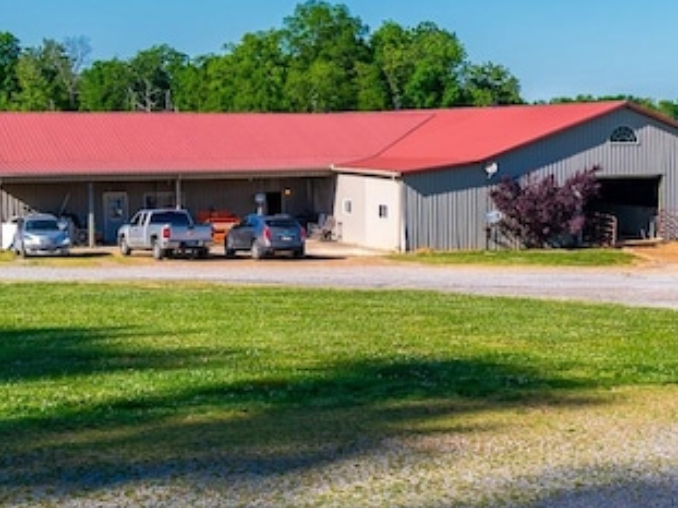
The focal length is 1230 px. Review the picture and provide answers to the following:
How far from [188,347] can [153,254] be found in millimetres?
21135

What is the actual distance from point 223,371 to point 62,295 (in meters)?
11.2

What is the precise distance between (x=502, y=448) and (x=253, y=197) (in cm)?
3620

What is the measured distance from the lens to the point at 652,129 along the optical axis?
142ft

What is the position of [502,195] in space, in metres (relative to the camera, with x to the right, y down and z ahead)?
(5.39, -1.95, 40.24)

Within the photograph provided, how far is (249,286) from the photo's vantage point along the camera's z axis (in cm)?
2834

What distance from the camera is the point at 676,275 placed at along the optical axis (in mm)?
32375

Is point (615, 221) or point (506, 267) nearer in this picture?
point (506, 267)

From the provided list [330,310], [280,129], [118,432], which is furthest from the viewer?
[280,129]

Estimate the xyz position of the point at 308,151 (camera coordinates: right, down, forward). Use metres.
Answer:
(-1.15, -3.96, 47.88)

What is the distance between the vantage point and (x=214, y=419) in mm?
12468

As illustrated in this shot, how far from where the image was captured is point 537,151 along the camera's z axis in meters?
41.3

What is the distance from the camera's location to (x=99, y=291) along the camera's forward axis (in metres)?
26.6

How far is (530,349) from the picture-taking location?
17.3 meters

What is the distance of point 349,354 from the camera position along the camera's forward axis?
16728 mm

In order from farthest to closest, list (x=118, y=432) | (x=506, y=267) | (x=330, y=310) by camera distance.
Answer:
(x=506, y=267) → (x=330, y=310) → (x=118, y=432)

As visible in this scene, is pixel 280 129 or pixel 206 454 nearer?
pixel 206 454

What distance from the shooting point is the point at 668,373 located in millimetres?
15134

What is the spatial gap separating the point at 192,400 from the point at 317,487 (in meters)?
4.06

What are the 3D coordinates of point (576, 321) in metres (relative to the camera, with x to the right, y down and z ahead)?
(4.08, 1.16, 20.85)

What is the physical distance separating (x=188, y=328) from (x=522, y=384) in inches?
279

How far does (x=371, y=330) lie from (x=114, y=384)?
6009 millimetres
